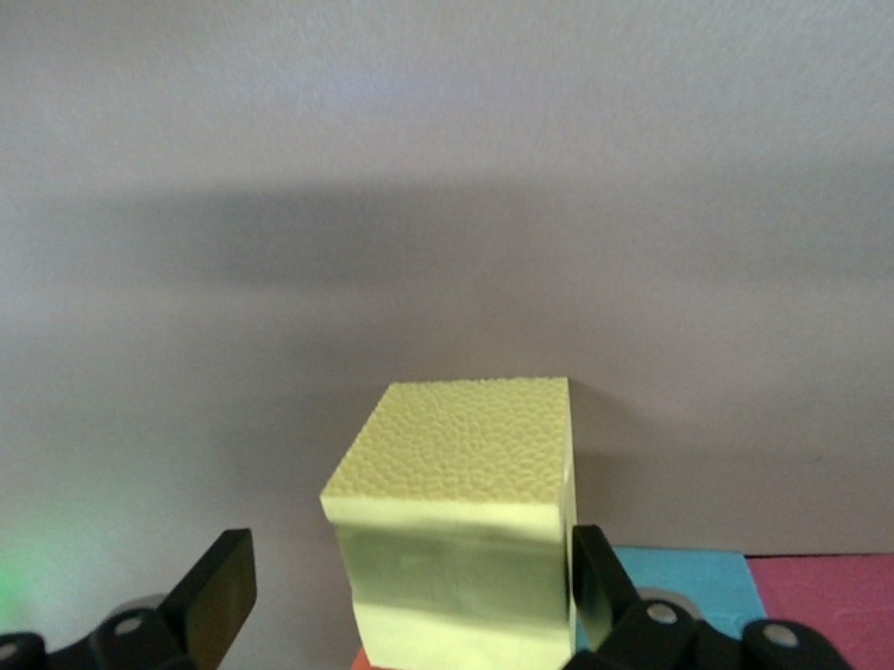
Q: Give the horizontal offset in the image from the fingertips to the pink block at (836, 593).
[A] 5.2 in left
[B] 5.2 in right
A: B
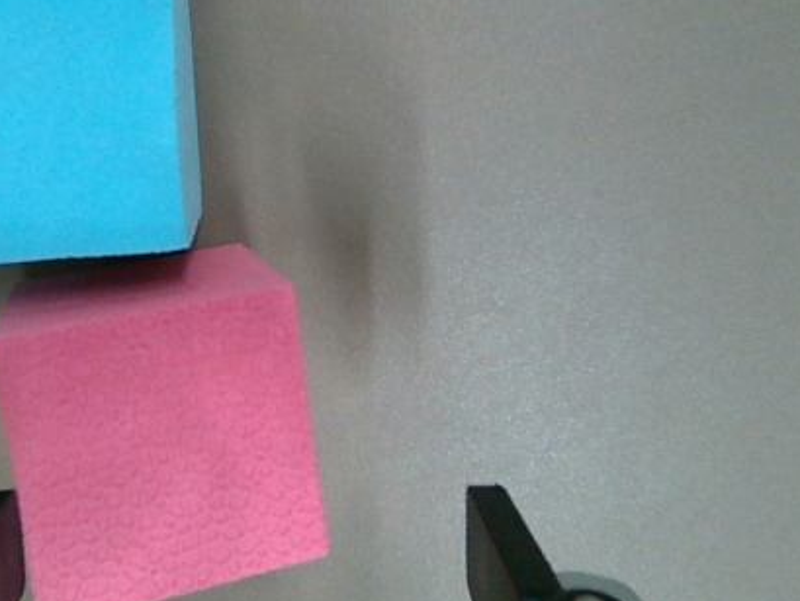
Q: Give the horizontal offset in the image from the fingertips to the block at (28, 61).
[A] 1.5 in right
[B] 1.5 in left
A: B
